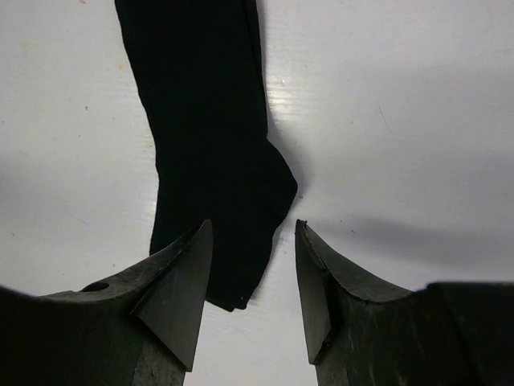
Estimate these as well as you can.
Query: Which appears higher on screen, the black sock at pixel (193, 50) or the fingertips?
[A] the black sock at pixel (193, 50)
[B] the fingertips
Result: A
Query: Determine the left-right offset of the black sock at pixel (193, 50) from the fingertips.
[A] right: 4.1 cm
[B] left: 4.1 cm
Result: B
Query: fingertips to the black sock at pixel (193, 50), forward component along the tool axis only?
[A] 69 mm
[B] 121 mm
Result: B
